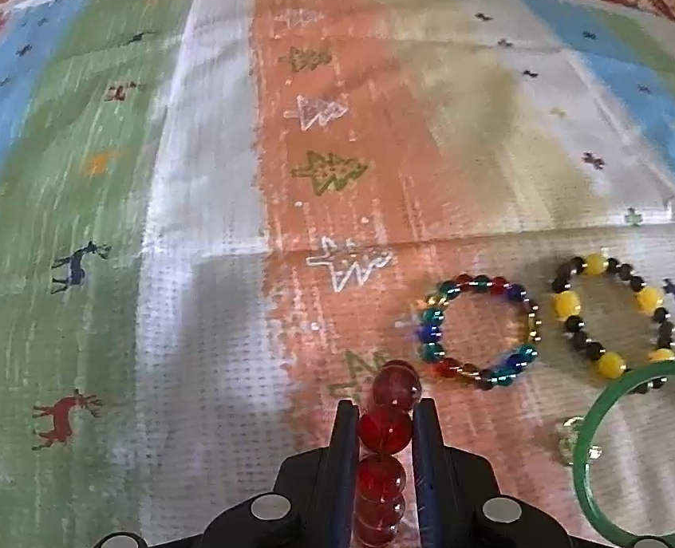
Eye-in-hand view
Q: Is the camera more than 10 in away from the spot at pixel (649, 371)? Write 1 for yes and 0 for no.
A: 0
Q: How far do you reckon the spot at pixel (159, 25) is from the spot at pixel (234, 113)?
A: 170 mm
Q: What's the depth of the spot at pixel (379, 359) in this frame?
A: Maybe 217 mm.
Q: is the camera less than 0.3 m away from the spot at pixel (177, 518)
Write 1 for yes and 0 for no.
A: 1
